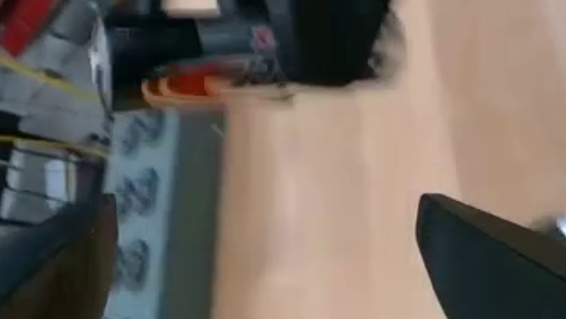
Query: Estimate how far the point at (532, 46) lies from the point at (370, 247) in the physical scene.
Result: 0.110 metres.
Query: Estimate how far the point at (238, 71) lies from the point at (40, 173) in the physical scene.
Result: 3.152 metres.
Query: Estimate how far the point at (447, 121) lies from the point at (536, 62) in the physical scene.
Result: 0.042 metres.
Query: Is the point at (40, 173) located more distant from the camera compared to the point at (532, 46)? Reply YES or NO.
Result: YES.
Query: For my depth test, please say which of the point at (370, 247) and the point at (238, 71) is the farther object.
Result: The point at (370, 247).
